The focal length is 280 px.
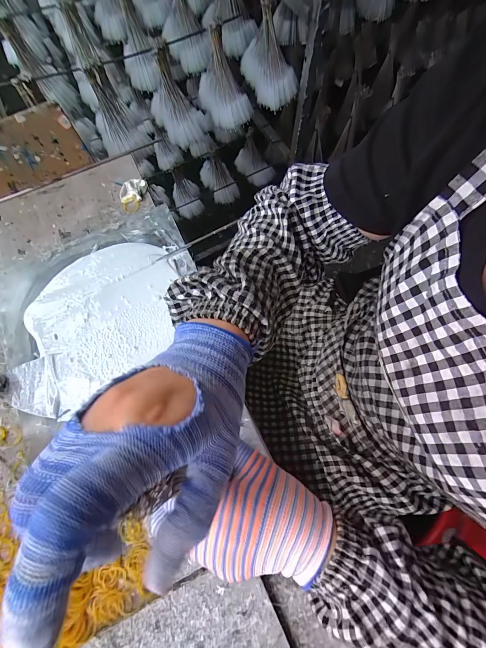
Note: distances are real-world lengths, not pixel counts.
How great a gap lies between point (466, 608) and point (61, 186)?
0.789 metres

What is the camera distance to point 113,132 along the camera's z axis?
664mm

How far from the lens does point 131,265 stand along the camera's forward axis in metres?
0.490

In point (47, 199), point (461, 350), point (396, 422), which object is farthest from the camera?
point (47, 199)

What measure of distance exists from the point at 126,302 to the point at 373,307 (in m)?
0.387

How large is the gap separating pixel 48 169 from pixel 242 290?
21.69 inches

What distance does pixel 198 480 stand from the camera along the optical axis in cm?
15.3

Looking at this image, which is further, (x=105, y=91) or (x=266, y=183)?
(x=266, y=183)

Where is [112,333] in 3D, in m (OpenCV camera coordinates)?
(-0.210, 0.016, 0.459)

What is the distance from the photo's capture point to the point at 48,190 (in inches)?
21.65

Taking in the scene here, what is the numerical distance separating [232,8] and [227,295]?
97.1 centimetres

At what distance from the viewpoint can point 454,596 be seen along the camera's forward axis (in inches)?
8.83

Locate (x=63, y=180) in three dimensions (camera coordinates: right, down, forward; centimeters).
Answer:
(-34.9, -27.9, 55.3)

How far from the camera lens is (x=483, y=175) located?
181 mm

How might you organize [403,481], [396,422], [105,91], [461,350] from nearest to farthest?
[461,350], [396,422], [403,481], [105,91]

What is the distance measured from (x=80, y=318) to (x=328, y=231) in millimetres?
403

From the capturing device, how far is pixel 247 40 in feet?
2.712

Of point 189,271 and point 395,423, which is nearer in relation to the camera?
point 395,423

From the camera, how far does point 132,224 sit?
524mm

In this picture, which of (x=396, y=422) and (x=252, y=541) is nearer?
(x=252, y=541)

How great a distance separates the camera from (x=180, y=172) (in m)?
1.038

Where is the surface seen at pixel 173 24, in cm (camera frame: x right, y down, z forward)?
(-19.6, -84.8, 80.6)

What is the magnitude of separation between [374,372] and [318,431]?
0.604ft
